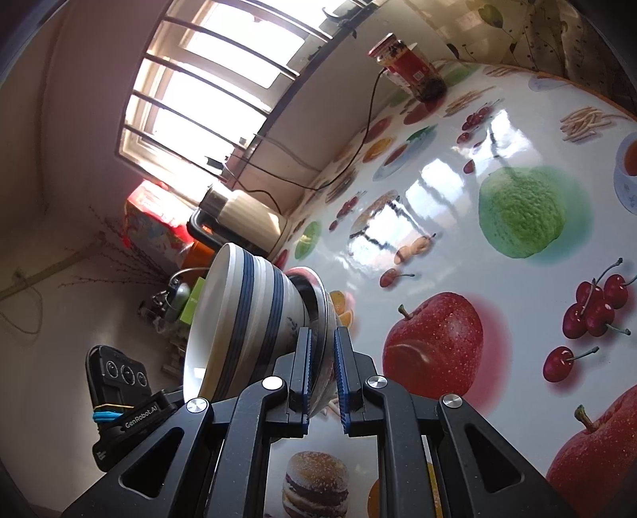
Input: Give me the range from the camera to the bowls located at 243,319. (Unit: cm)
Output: 10.9 centimetres
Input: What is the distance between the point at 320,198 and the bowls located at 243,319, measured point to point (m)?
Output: 0.477 metres
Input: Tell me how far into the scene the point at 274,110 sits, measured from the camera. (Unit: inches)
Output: 22.2 inches
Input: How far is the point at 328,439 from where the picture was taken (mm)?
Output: 177 millimetres
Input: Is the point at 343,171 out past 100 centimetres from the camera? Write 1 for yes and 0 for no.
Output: 0
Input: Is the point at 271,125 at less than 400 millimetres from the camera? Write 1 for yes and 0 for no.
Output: 0
